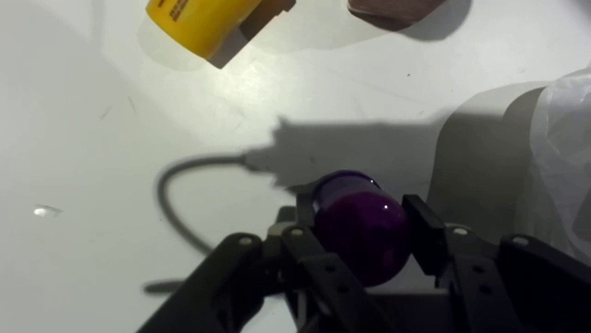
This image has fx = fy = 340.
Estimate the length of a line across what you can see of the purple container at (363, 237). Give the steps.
True size: about 6.4 cm
Edge pixels: (316, 181), (403, 266)
Size in the image = sqrt((403 - 316)^2 + (266 - 181)^2) = 122 px
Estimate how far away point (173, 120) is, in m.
0.20
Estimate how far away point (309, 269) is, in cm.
9.6
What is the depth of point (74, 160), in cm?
20.5
